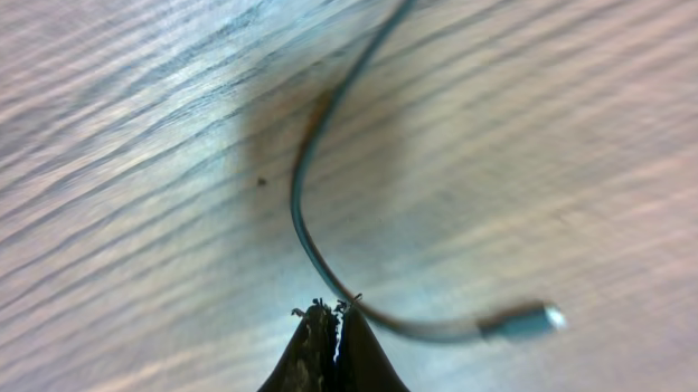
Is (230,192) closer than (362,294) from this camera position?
Yes

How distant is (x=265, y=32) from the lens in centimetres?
13.1

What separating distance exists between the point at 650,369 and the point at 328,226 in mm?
200

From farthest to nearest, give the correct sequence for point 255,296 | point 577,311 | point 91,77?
point 577,311 > point 255,296 > point 91,77

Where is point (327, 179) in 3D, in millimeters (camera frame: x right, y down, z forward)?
(-9, -7, 150)

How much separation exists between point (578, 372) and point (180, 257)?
0.214m

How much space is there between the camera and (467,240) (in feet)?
0.544

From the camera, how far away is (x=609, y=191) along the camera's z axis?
0.543ft

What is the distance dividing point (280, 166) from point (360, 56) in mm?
53

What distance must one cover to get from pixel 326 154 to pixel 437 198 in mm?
52

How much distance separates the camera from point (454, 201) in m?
0.159

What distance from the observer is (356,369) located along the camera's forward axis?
0.207 feet

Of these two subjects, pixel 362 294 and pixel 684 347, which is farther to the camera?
pixel 684 347

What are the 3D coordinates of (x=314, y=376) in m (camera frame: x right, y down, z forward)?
(-0.006, 0.030, 0.060)

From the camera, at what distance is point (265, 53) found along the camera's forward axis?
0.133 meters

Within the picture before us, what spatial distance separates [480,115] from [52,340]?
0.696ft

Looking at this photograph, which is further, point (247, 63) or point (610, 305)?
point (610, 305)

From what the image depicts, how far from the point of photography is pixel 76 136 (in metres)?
0.135

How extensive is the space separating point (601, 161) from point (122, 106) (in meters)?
0.199

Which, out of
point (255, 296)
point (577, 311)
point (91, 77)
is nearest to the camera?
point (91, 77)

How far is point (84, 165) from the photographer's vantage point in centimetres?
13.9

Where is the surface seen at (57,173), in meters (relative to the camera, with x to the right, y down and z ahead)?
(-0.114, -0.009, 0.138)

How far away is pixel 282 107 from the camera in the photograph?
0.457 feet
